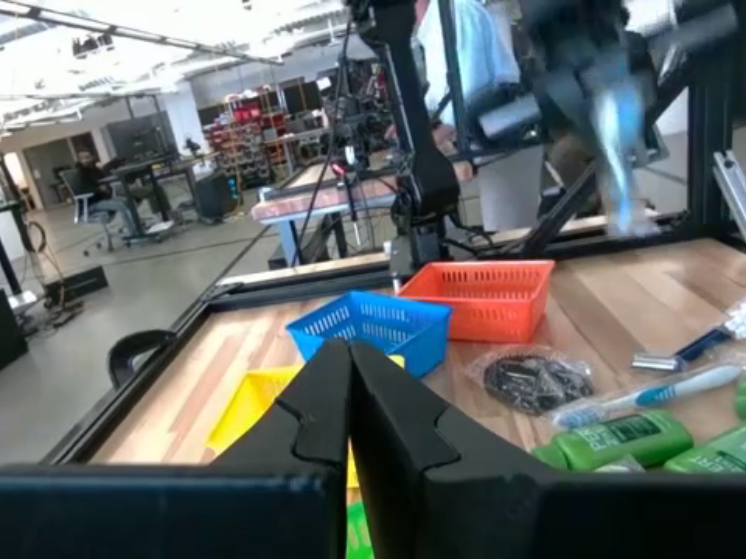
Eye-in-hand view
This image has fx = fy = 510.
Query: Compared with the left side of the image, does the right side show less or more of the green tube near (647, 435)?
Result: more
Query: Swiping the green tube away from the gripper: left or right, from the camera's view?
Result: right
